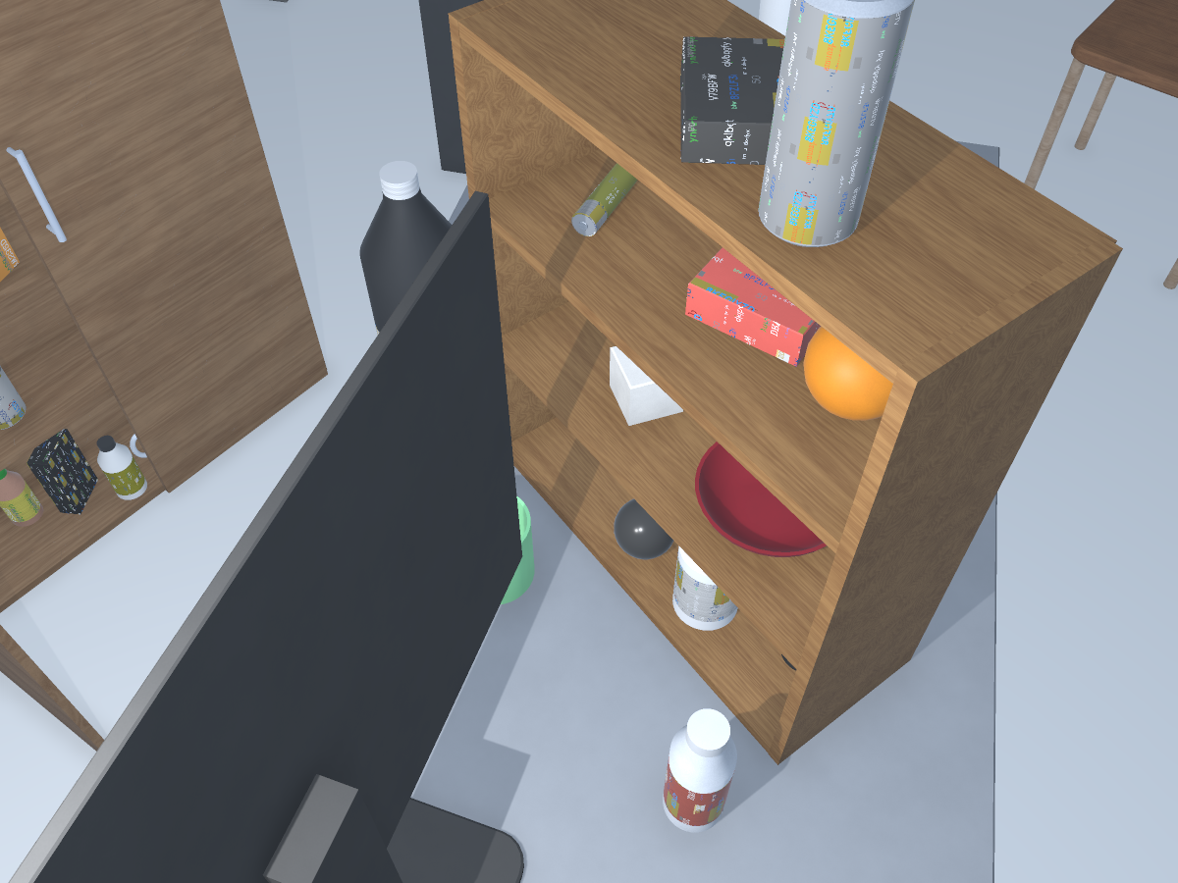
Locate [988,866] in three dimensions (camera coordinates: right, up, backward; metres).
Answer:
(0.304, -0.325, -0.793)

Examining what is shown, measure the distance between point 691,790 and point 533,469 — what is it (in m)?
0.375

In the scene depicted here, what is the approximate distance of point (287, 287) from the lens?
2.009 m

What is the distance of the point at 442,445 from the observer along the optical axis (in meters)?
0.610

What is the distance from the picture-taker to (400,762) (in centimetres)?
69.2

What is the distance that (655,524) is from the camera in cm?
91.4

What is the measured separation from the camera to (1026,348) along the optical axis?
1.804 feet

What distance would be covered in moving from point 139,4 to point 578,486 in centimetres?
104.0

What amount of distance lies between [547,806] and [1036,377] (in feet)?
1.613

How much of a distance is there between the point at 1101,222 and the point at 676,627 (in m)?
2.148

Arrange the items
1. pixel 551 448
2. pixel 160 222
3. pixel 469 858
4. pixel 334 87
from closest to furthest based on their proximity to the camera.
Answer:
pixel 469 858, pixel 551 448, pixel 160 222, pixel 334 87

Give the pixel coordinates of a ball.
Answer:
(640, 533)

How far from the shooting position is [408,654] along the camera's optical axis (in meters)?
0.651

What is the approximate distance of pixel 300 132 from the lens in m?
2.795

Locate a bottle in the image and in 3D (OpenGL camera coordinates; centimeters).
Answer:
[699, 771], at (7.7, -23.1, -72.8)

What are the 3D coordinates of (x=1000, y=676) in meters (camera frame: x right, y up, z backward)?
(0.711, -0.406, -1.796)

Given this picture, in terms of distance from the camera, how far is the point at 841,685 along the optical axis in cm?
79.8

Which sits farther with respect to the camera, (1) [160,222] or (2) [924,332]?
(1) [160,222]

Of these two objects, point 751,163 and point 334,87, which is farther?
point 334,87
